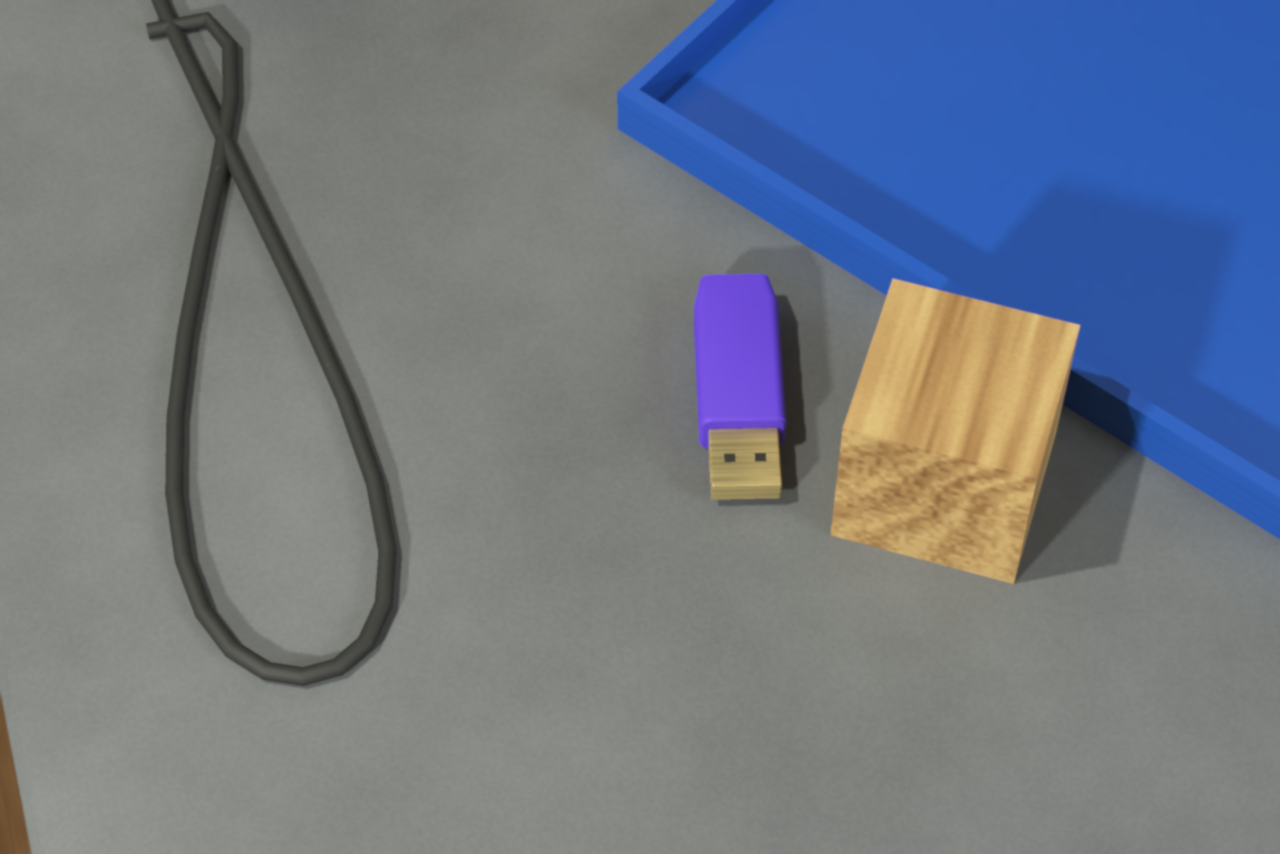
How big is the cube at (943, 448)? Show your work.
Real size ≈ 4.5 cm
Opposite edges: (915, 557), (983, 301)
Size in the image = sqrt((983 - 915)^2 + (557 - 301)^2) = 265 px
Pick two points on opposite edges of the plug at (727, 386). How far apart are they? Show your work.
Real size ≈ 1.5 cm
Opposite edges: (697, 388), (783, 384)
Size in the image = sqrt((783 - 697)^2 + (388 - 384)^2) = 86 px
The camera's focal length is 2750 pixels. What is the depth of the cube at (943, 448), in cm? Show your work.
Depth = focal length * real size / size in the image = 2750 * 4.5 / 265 = 46.7 cm
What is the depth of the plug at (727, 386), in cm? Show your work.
Depth = focal length * real size / size in the image = 2750 * 1.5 / 86 = 48.0 cm
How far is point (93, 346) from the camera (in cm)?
49.4
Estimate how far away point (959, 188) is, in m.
0.512
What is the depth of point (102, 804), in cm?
44.2
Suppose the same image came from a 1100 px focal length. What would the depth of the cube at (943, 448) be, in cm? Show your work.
Depth = focal length * real size / size in the image = 1100 * 4.5 / 265 = 18.7 cm
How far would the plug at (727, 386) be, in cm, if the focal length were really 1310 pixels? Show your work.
Depth = focal length * real size / size in the image = 1310 * 1.5 / 86 = 22.8 cm
